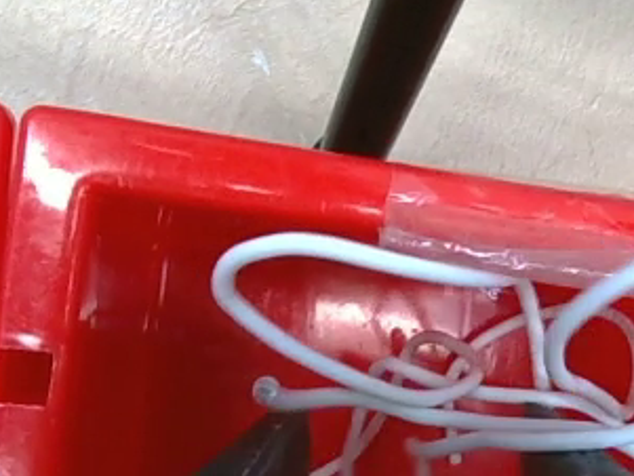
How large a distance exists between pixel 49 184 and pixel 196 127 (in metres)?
0.08

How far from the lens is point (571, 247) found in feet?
0.38

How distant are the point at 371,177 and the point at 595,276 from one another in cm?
3.4

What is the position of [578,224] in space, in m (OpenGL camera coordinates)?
(0.037, 0.002, -0.115)

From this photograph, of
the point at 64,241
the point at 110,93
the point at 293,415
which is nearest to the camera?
the point at 64,241

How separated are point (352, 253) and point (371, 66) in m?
0.04

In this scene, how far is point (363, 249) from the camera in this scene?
0.11m

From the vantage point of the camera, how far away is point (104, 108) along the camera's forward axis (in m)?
0.19

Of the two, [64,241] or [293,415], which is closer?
[64,241]

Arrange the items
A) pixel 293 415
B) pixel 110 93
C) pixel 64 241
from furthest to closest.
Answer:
pixel 110 93 → pixel 293 415 → pixel 64 241

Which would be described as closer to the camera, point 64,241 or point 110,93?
point 64,241

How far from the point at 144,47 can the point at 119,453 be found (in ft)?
0.31

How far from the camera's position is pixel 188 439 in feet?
0.59

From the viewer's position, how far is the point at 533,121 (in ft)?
0.65

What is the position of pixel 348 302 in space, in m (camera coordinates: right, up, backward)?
(0.007, -0.015, -0.188)

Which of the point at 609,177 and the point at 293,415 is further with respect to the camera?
the point at 609,177

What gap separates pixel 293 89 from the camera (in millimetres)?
195

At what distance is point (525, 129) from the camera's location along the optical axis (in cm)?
19.9

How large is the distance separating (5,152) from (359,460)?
4.22 inches

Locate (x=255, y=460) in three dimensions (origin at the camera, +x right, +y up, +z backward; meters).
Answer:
(-0.008, -0.030, -0.112)

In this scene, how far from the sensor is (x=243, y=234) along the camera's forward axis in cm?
12.2

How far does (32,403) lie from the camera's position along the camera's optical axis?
110 mm

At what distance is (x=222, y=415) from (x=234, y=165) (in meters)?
0.09
